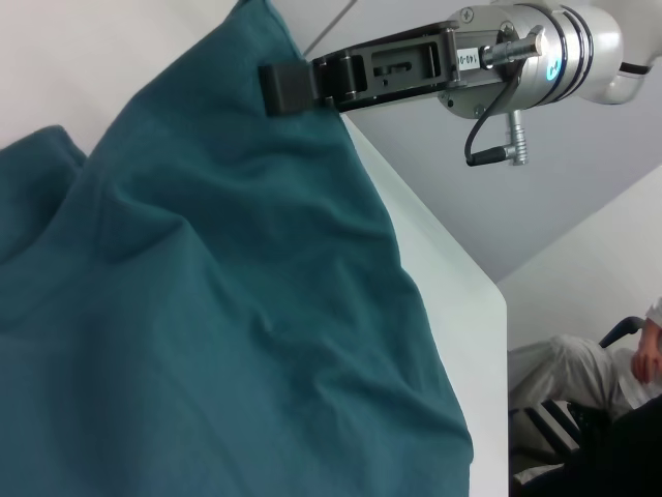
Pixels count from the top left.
1. Which one is closer up, pixel <22, 199> or pixel <322, 28>?
pixel <22, 199>
2. distance from camera to pixel <444, 305>? Use mm.
581
3. Which is the far one, pixel <541, 439> or pixel <446, 298>?
pixel <541, 439>
4. Okay, how far behind pixel <90, 145> does pixel <525, 427> sit? Use mm.
2053
5. How long would a straight line from pixel <541, 439> to pixel <22, 199> be? Use mm.
2462
